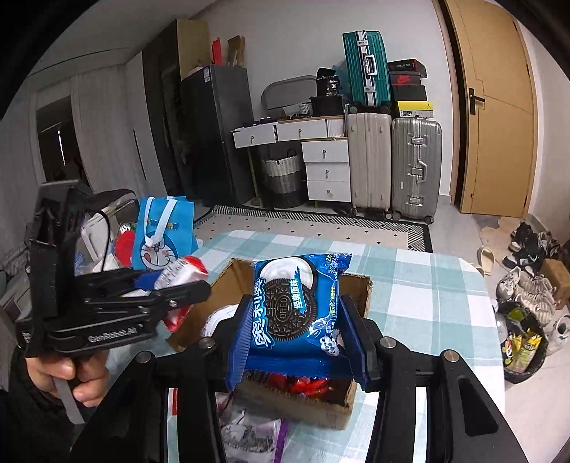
From the camera's viewpoint, the farther of pixel (142, 162) and pixel (157, 203) is pixel (142, 162).
Along the camera's viewing axis, pixel (286, 307) is 0.11 meters out.
Of pixel (235, 140) and pixel (453, 225), the one sitting further away is pixel (235, 140).
Straight-line distance, pixel (235, 140) to pixel (286, 307): 2.00 meters.
The estimated depth of pixel (331, 235) from the camera is 1.51 meters.
Pixel (331, 235) and pixel (453, 225) are 0.99 meters apart.
From where the picture was taken, pixel (158, 144) is about 2.46 meters away.
